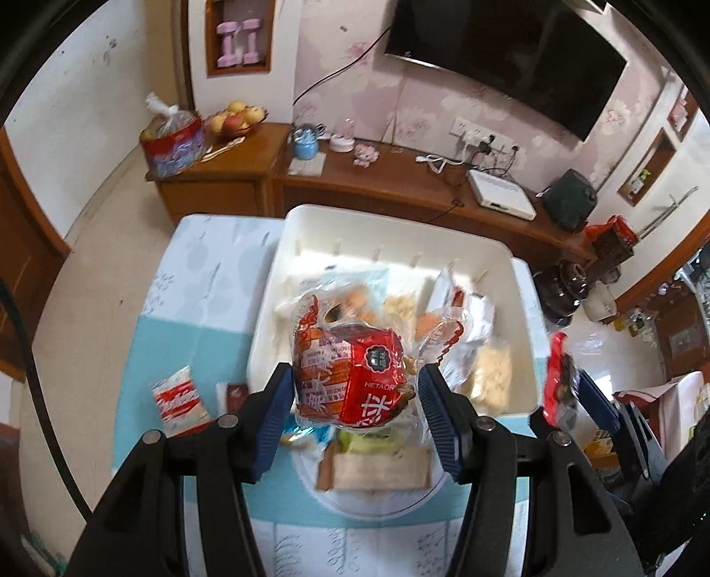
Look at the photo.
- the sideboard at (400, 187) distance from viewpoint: 996mm
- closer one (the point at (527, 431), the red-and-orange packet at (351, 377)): the red-and-orange packet at (351, 377)
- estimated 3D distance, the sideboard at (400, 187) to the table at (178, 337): 949mm
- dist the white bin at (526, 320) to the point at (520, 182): 1400mm
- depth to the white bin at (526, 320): 299mm
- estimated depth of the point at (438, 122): 1029mm
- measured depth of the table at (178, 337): 297mm
